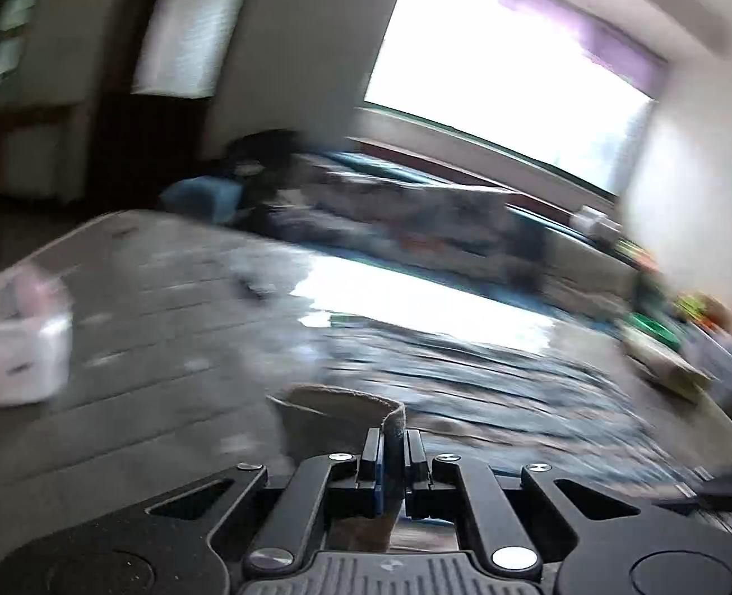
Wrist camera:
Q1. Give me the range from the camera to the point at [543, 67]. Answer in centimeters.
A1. Its depth is about 246.1 centimeters.

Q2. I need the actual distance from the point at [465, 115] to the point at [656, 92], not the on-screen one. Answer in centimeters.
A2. The distance is about 164.1 centimeters.

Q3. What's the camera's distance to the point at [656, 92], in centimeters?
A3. 237.8 centimeters or so.

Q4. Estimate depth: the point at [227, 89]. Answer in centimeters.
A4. 190.5 centimeters.

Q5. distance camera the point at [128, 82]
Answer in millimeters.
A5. I'd say 2034 millimeters.

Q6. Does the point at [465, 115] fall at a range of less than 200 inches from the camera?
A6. Yes

